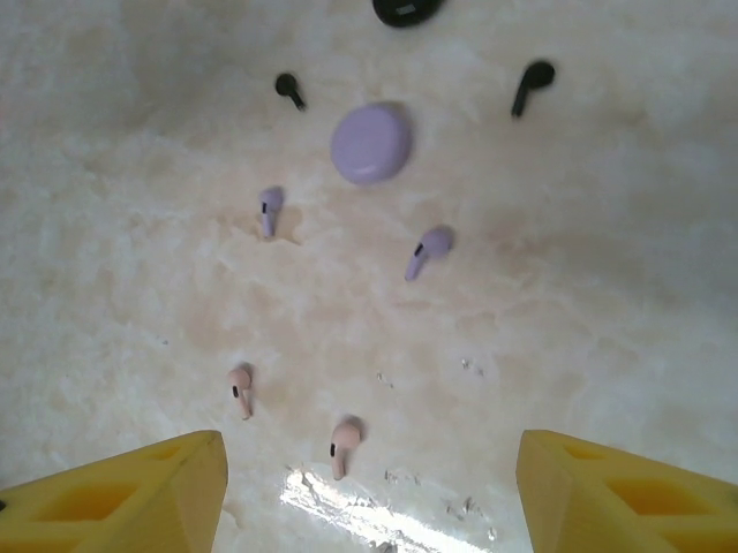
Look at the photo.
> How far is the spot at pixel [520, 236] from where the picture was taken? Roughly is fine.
0.25 m
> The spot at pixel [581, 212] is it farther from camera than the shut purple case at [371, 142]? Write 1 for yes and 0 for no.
0
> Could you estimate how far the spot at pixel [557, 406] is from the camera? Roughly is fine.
0.22 m
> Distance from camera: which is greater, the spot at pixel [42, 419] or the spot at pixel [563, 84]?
the spot at pixel [42, 419]
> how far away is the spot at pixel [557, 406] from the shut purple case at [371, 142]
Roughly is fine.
0.18 m
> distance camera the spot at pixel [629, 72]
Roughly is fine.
0.24 m
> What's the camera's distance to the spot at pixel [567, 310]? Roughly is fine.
0.23 m
